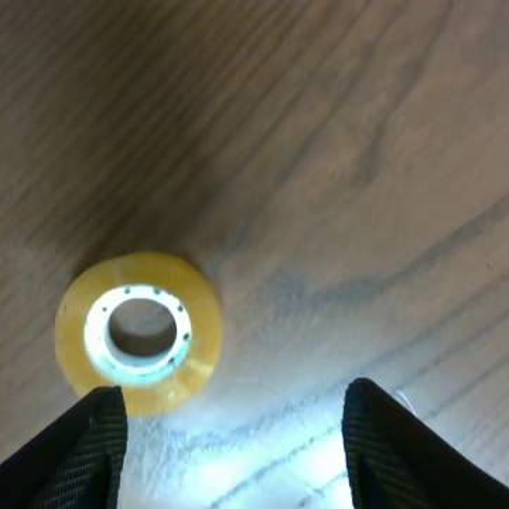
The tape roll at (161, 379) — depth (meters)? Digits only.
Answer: 0.158
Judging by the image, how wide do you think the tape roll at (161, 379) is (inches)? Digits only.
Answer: 2.3
